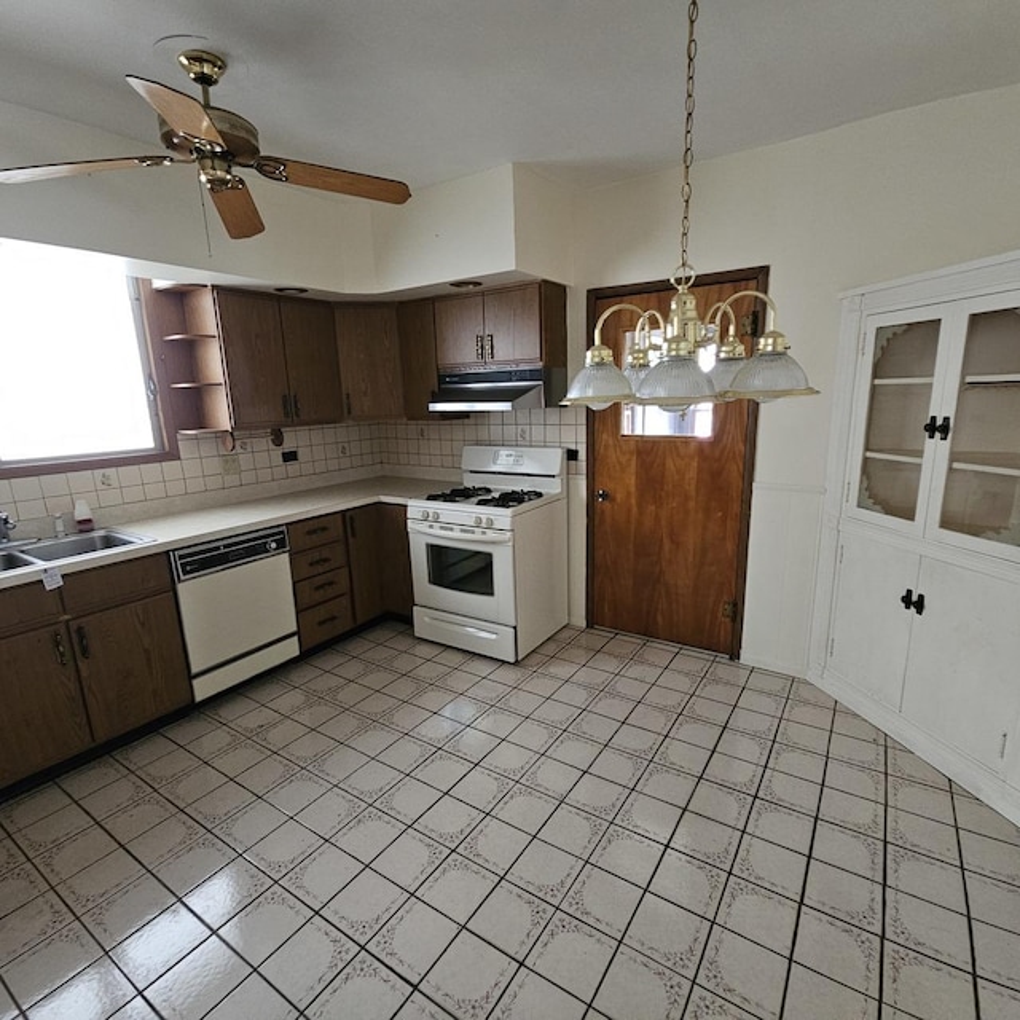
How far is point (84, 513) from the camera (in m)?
2.760
